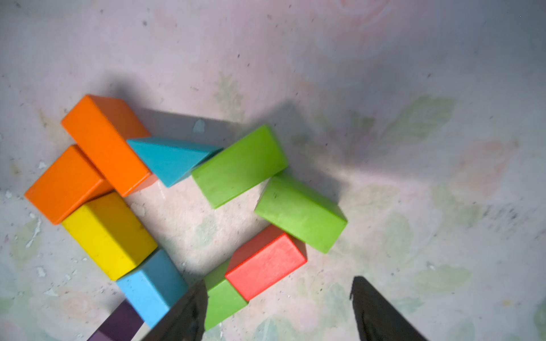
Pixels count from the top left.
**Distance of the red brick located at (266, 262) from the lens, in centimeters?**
14.6

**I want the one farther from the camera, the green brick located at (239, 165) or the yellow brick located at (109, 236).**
yellow brick

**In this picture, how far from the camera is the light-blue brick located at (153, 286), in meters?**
0.158

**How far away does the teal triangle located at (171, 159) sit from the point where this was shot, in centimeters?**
12.9

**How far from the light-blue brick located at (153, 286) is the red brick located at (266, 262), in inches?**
3.8

